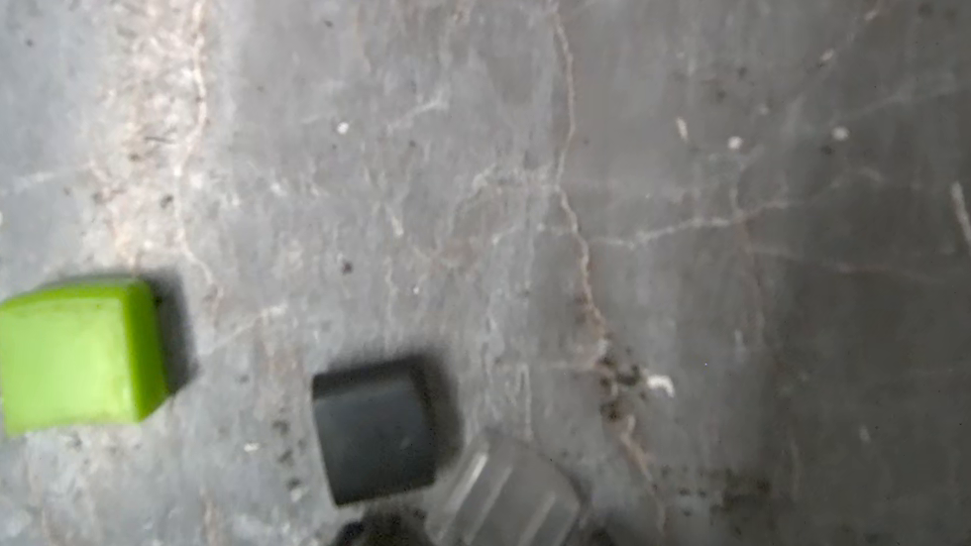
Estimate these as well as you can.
<question>Teleop here, how wide is the black cap so I can set the jaws?</question>
<answer>Around 0.016 meters.</answer>
